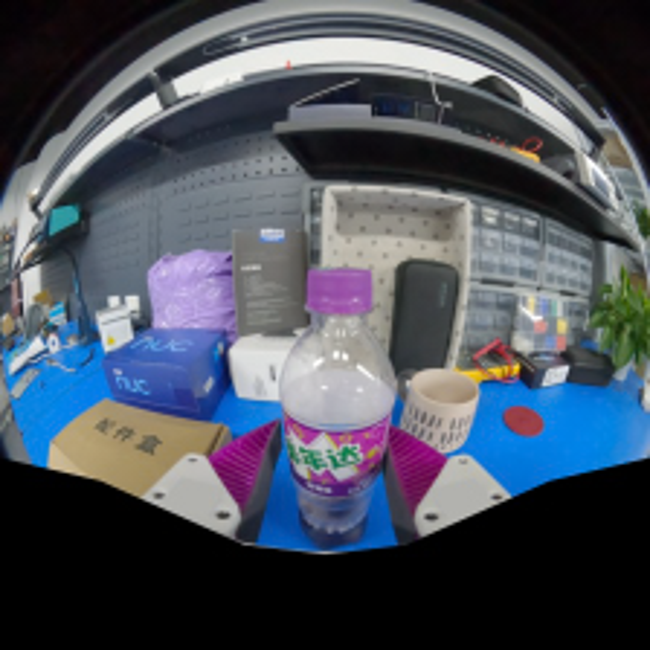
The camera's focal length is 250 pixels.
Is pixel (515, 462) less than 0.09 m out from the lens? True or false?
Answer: False.
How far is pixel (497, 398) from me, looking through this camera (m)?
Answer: 0.379 m.
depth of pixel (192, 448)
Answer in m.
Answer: 0.211 m.
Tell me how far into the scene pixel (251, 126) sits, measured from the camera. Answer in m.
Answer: 0.545 m.
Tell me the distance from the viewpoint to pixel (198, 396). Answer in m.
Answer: 0.322 m.
